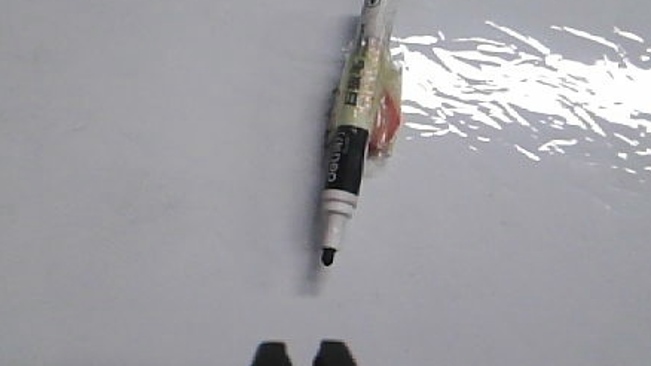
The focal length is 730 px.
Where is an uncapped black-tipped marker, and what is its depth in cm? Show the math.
Location: (357, 112)
Edges: (335, 105), (375, 117)
Span in pixels = √((375 − 335)² + (117 − 105)²) = 42 px
True span ≈ 1.7 cm
Distance = focal length × true span ÷ span in pixels = 730 × 1.7 ÷ 42 = 29.5 cm
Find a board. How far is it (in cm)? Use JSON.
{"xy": [54, 82], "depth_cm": 32.4}
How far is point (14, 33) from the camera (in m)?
0.33
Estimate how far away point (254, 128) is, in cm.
32.2
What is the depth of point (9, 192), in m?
0.30
